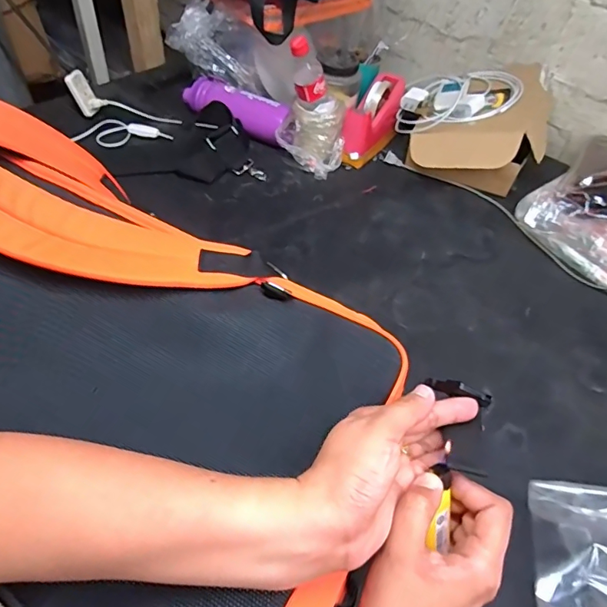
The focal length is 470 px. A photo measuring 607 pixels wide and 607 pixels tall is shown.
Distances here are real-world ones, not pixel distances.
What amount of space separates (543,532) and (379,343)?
29.4cm

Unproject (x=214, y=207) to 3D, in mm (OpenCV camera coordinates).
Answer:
(-153, -165, 815)

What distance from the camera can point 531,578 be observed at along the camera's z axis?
454 mm

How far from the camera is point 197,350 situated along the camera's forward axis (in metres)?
0.387

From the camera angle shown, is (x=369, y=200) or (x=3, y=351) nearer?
(x=3, y=351)

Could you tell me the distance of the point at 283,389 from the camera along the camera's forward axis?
0.365m

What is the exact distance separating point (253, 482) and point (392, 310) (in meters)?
0.487

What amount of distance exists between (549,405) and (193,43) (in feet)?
2.898

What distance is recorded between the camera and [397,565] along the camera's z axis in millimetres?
263

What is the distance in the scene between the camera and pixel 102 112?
0.943 meters

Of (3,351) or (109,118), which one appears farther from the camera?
(109,118)

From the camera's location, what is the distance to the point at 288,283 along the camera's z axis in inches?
16.56

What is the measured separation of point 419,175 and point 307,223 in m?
0.268

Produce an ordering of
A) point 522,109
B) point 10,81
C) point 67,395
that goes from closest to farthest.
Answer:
point 67,395 → point 522,109 → point 10,81

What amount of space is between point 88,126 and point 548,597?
40.95 inches

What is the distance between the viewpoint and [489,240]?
0.825 m

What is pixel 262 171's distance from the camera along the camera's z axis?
2.925ft

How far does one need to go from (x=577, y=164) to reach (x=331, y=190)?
1.546 ft

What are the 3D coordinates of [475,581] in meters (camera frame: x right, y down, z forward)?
(0.095, 0.154, 0.261)

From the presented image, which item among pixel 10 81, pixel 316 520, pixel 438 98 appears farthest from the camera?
pixel 10 81

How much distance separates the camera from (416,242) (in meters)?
0.806

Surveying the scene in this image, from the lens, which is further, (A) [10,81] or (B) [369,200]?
(A) [10,81]

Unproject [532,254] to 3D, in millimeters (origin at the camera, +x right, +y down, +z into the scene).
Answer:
(395, -84, 811)
